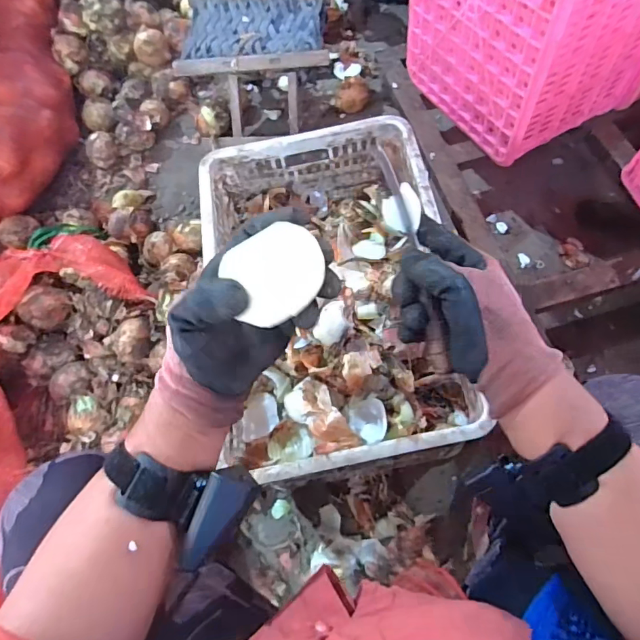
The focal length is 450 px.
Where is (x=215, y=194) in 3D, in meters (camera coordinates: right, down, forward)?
(-0.178, -0.217, 0.767)

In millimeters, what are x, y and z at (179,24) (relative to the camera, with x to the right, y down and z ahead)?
(-336, -709, 1051)

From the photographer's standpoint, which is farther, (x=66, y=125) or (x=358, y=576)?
(x=66, y=125)

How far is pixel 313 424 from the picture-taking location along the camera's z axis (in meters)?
0.590

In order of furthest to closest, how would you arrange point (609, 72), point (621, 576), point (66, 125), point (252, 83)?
1. point (252, 83)
2. point (66, 125)
3. point (609, 72)
4. point (621, 576)

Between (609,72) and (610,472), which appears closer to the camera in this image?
(610,472)

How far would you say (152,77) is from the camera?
1.107 metres

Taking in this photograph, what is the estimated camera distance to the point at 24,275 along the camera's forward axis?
2.739 ft

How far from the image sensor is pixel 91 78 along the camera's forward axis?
1.102 metres

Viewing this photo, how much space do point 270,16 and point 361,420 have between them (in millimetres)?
861

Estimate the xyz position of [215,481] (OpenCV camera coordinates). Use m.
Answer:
(-0.074, 0.114, 0.329)

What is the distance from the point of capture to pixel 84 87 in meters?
1.089

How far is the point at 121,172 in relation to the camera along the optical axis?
1.081 metres

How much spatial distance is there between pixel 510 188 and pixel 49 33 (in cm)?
114.0

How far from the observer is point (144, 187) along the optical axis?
1.068 m

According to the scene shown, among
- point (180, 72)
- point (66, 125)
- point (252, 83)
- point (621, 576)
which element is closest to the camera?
point (621, 576)

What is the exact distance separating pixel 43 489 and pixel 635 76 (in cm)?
105.6

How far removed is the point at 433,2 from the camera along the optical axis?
2.482 ft

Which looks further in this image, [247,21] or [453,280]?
[247,21]

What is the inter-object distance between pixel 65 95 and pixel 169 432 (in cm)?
107.1

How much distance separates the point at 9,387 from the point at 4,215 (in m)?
0.380

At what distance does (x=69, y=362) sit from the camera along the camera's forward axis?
0.858m

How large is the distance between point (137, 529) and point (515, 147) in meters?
0.807
